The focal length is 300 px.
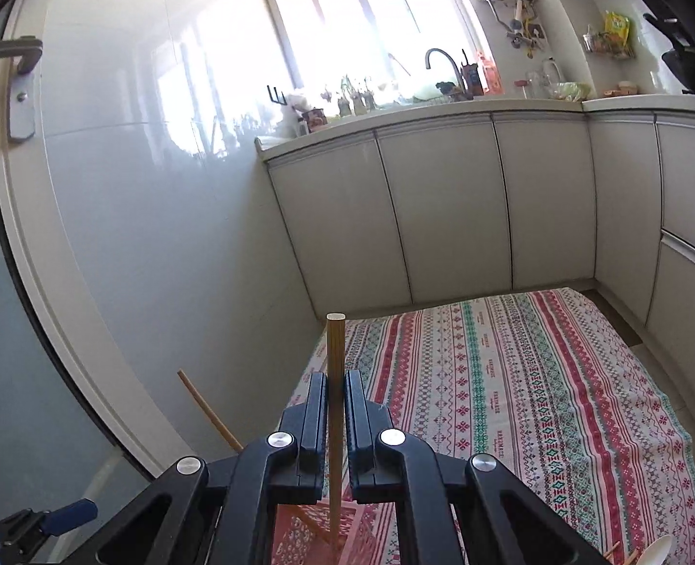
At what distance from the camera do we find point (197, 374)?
55.1cm

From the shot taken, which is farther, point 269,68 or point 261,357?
point 269,68

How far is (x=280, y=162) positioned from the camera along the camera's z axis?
985 millimetres

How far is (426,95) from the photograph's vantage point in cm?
113.0

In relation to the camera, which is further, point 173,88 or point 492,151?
point 492,151

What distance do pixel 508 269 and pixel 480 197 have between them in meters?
0.290

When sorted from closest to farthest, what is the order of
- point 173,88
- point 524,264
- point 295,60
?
point 173,88
point 524,264
point 295,60

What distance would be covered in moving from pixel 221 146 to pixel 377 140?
48.9cm

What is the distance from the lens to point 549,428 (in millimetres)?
278

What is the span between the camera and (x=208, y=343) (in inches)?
23.90

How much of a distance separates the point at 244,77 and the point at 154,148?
63.7cm

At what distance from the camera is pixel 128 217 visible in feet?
1.423

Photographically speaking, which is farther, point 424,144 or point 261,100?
point 261,100

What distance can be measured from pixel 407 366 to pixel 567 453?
29.4 cm

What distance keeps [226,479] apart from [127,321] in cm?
49.0

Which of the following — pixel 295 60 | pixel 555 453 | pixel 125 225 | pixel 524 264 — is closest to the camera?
pixel 555 453

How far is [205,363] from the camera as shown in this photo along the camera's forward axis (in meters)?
0.587

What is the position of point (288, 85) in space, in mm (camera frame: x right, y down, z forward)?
(-304, -1084, 1345)

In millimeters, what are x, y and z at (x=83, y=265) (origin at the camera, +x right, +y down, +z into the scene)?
(-415, -38, 331)

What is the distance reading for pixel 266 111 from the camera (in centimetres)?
105.7

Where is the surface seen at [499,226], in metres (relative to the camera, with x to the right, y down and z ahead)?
(0.534, -0.203, 0.934)

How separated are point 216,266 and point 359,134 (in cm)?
61.7

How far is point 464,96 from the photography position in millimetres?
1072
